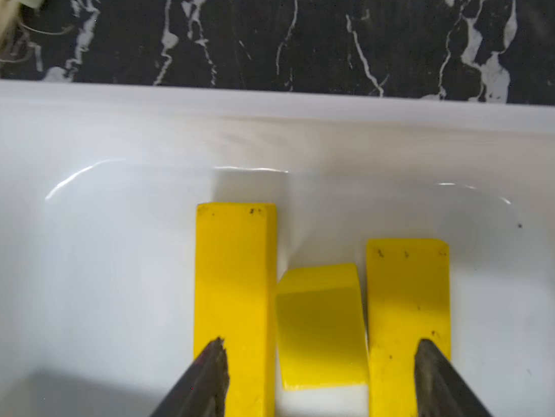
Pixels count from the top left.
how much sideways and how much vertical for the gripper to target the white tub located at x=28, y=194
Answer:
That's 4.3 inches to the left and 0.9 inches up.
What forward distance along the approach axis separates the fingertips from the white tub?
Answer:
It's 1.7 inches.
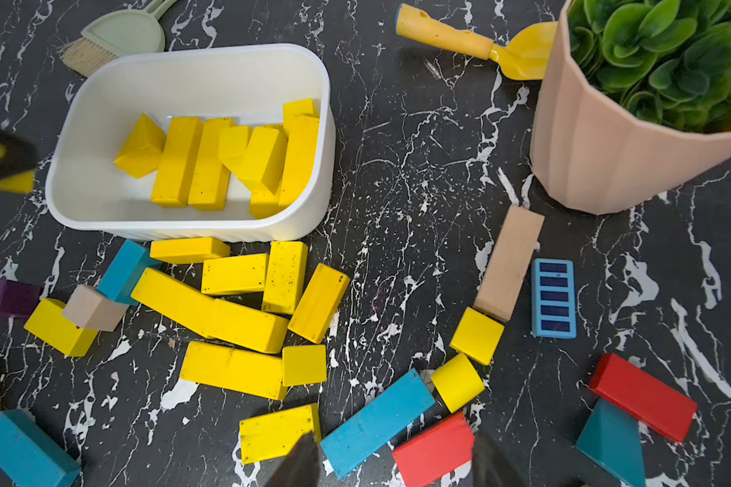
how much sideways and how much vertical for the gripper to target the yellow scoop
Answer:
That's 4.8 inches to the right and 4.7 inches up.
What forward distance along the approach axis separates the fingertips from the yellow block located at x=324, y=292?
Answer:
It's 6.9 inches.
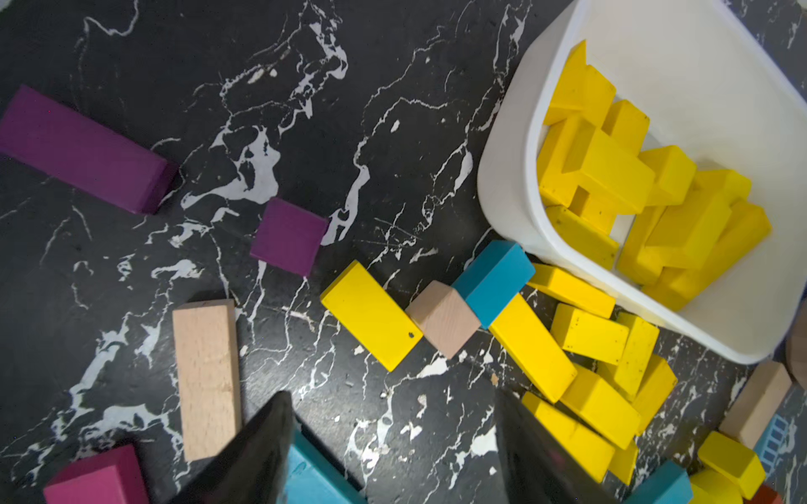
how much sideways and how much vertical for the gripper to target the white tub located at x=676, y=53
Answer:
That's 7.1 inches to the right and 4.3 inches up.
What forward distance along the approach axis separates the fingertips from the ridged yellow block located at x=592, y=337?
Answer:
It's 3.8 inches.
